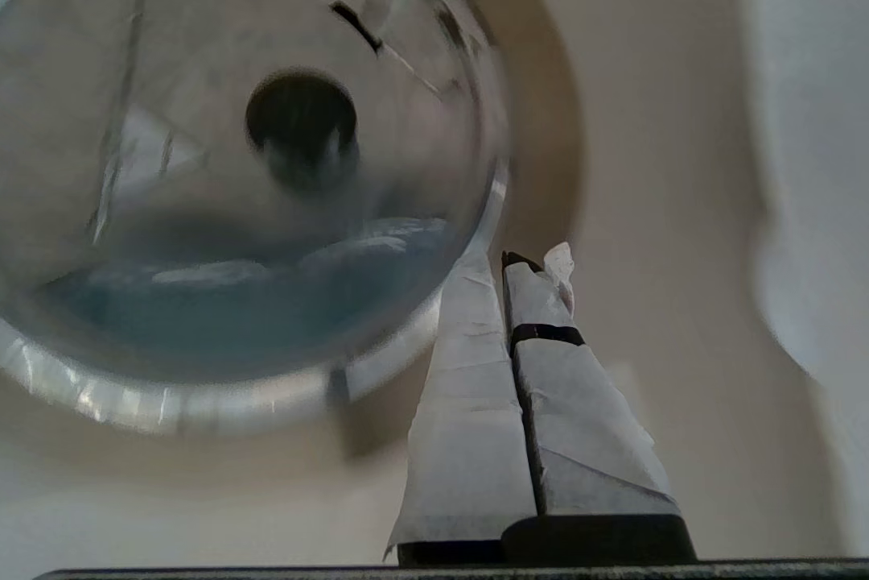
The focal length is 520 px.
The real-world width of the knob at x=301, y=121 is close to 48 millimeters.
